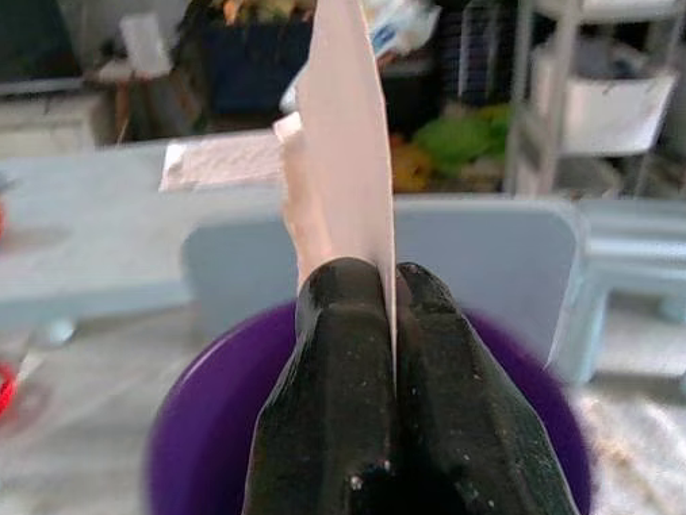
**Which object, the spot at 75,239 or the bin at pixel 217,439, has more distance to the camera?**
The spot at 75,239, by depth.

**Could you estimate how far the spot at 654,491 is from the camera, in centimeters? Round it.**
Around 93 centimeters.

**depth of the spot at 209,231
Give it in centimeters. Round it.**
I'd estimate 50 centimeters.

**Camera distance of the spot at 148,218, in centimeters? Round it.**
87 centimeters.

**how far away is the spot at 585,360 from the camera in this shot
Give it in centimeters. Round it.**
About 108 centimeters from the camera.

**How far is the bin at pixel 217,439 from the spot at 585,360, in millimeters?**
Best guess: 853 millimeters.

